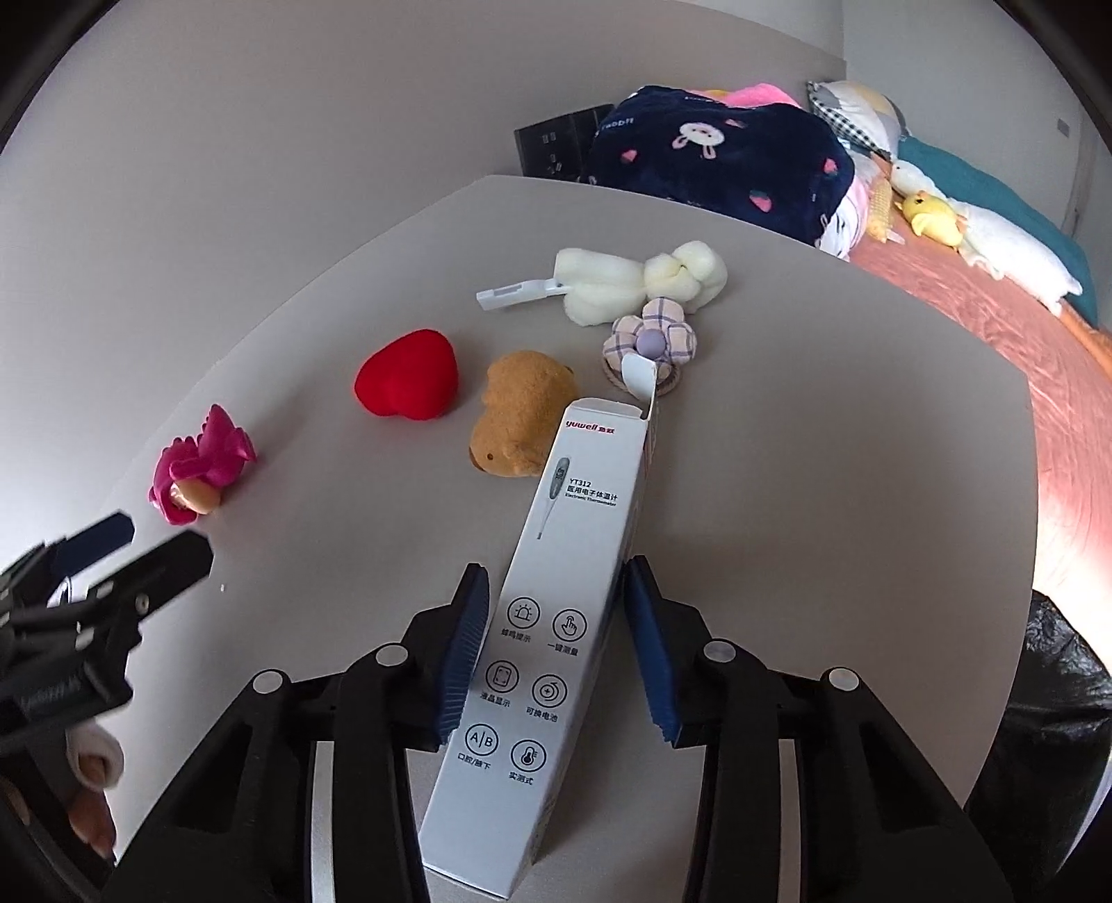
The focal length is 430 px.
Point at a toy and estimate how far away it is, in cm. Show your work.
Position in the image: (527, 396)
Edges: (488, 472), (547, 355)
Size in the image = √((547 − 488)² + (472 − 355)²) = 131 px
Actual size ≈ 4.6 cm
Distance from the camera = focal length × actual size / size in the image = 430 × 4.6 / 131 = 15.1 cm
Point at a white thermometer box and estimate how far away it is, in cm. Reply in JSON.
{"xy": [511, 744], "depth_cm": 8.1}
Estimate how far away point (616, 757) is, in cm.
9.8
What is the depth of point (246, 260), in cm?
23.2
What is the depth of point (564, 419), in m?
0.132
